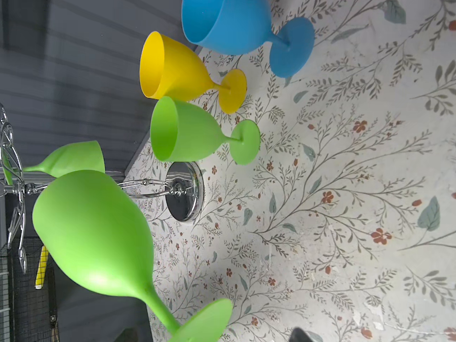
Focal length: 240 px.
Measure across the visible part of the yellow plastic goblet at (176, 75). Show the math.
True size ≈ 18.5 cm
Endpoints: (140, 59), (241, 105)
Size in pixels = √((241 - 140)² + (105 - 59)²) = 111 px
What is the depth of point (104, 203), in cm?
18.8
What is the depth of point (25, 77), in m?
0.51
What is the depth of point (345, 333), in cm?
31.6
